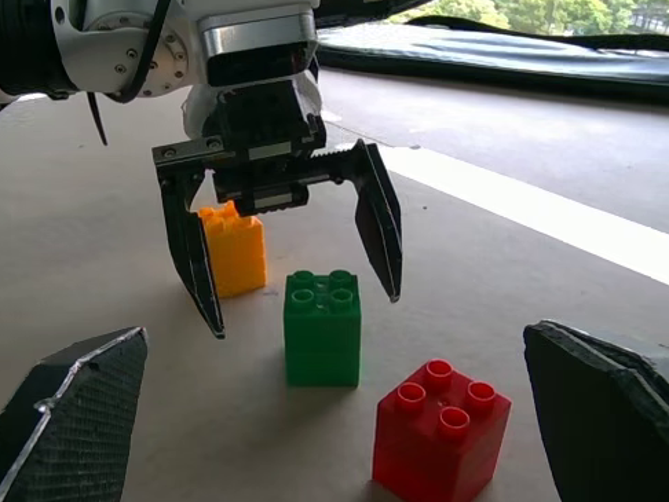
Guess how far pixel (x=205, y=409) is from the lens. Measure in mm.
215 mm
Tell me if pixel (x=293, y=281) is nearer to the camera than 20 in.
yes
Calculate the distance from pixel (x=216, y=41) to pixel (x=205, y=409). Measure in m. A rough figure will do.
0.14 m
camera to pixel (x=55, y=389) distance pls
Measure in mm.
67 mm
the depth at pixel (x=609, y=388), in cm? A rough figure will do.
7 cm
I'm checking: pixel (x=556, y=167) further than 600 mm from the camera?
no
